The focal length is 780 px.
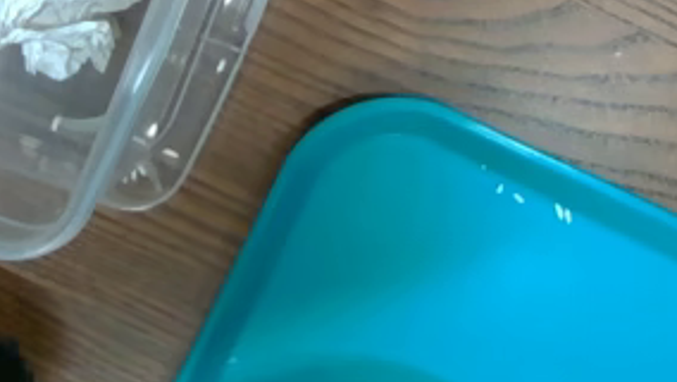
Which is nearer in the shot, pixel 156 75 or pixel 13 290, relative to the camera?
pixel 156 75

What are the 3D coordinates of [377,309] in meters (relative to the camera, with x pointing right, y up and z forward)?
(0.016, -0.046, 0.312)

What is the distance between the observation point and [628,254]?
30.4 centimetres

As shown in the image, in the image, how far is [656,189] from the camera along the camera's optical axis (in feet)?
0.99

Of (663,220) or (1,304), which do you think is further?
(1,304)

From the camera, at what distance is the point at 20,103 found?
0.30 meters

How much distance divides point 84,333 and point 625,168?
22.4 cm

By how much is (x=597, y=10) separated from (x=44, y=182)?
0.739ft

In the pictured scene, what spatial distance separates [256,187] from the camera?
30.9 centimetres

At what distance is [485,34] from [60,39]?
0.510ft

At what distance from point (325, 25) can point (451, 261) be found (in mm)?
105

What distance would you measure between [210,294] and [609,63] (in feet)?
0.60

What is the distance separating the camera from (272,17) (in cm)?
29.9

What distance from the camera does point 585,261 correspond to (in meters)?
0.30

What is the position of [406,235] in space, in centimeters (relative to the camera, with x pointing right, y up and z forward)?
(2.7, -1.7, 30.7)

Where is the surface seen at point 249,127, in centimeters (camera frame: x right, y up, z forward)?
(-3.4, 2.5, 30.6)

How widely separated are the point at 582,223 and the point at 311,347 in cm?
11.8

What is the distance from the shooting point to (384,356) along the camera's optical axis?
314mm

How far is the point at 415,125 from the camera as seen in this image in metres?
0.30

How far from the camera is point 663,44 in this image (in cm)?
29.5
